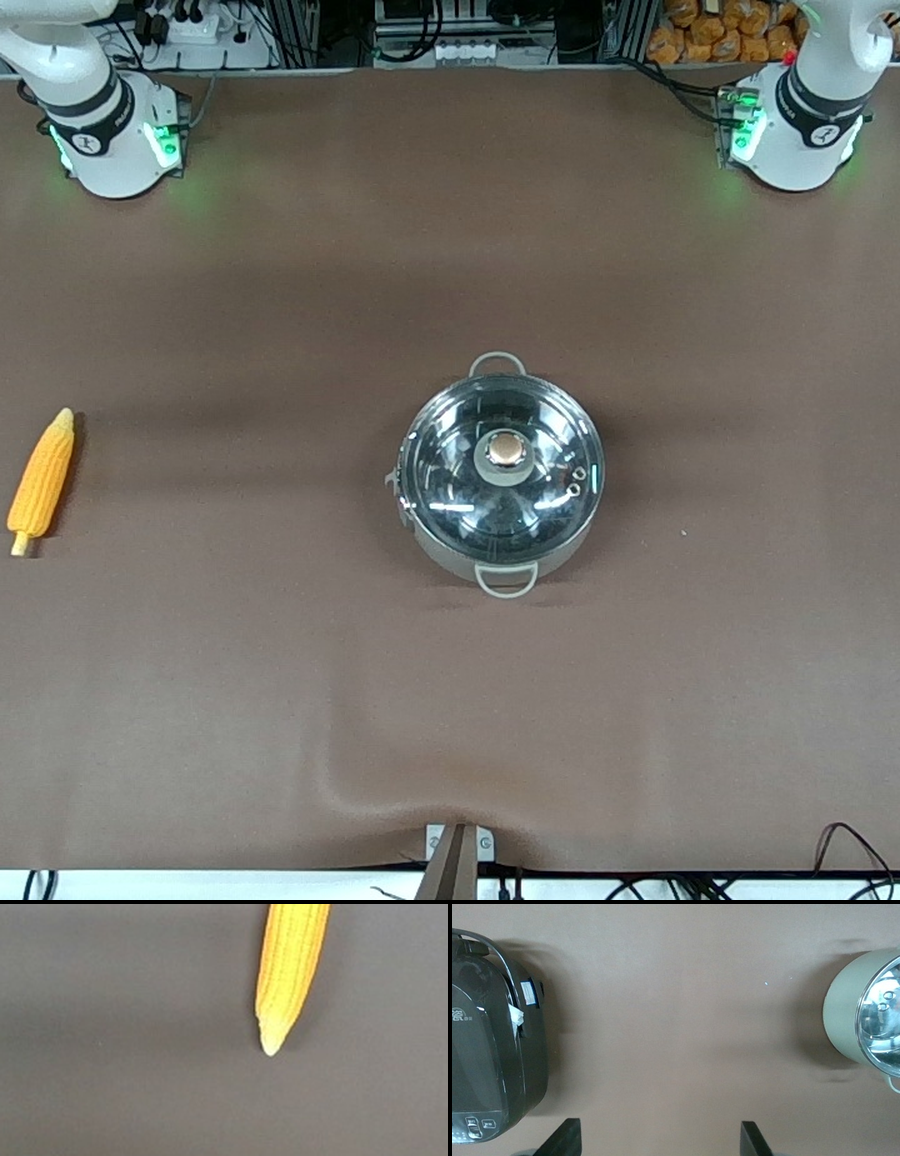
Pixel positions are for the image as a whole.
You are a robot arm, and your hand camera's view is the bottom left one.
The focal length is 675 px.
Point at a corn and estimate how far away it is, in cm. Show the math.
Position in the image: (294, 953)
Edge pixels: (264, 926), (323, 938)
Size in the image = √((323 - 264)² + (938 - 926)²) = 60 px
Real size ≈ 5.0 cm
Distance from the camera = focal length × real size / size in the image = 675 × 5.0 / 60 = 56.2 cm
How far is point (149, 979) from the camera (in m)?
0.591
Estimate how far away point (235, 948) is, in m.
0.587
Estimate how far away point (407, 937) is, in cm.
58.5
